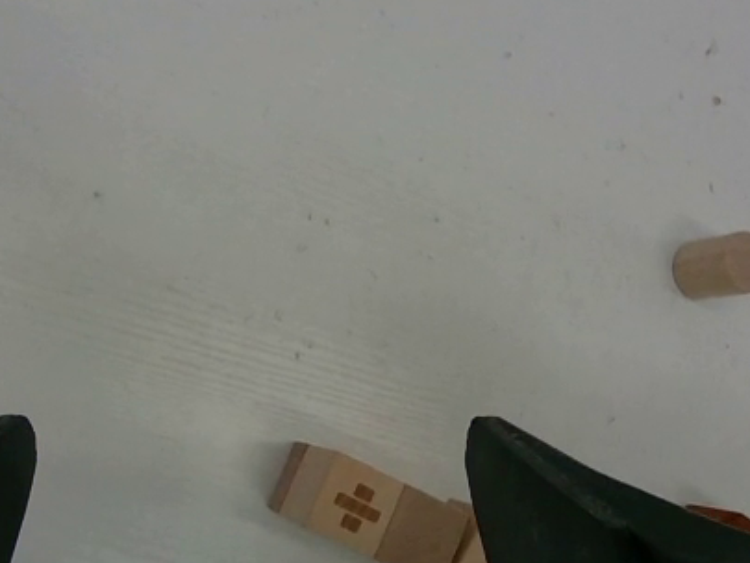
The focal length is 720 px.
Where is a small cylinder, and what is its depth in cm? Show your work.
Location: (712, 267)
Opposite edges: (717, 238), (724, 295)
Span in pixels = sqrt((724 - 717)^2 + (295 - 238)^2) = 57 px
Real span ≈ 2.8 cm
Depth = focal length * real span / span in pixels = 720 * 2.8 / 57 = 35.4 cm
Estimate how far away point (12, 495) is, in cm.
13.4
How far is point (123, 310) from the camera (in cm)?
27.9
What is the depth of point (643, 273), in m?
0.36
